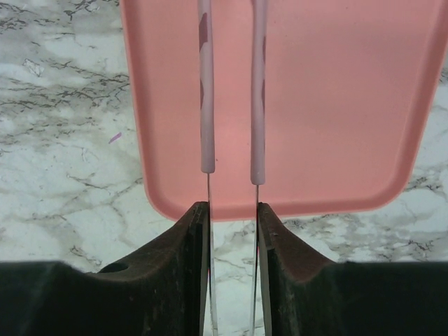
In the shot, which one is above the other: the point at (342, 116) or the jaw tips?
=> the point at (342, 116)
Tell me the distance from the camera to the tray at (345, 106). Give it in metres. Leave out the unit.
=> 0.235
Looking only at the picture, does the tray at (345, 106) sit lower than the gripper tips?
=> no
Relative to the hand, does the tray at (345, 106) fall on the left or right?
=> right
